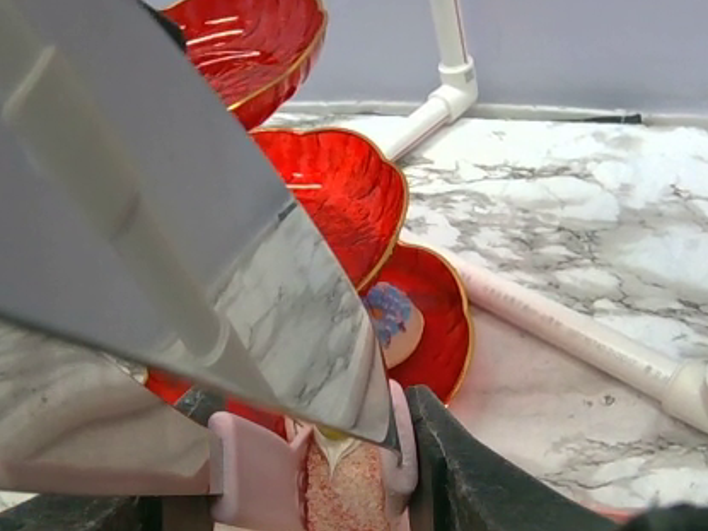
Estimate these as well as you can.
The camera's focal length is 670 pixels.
**Which is closest to the camera between the spot at pixel (674, 151) and the spot at pixel (202, 501)?**
The spot at pixel (202, 501)

**how far away is the spot at pixel (120, 9) from the camera in this shot**
0.065 metres

**The spot at pixel (360, 163) and the spot at pixel (599, 125): which of them is farther from the lens?**
The spot at pixel (599, 125)

**What's the depth of the spot at pixel (173, 301) in this frame?**
0.072 metres

**Say the depth of the spot at pixel (248, 41).**
0.333 metres

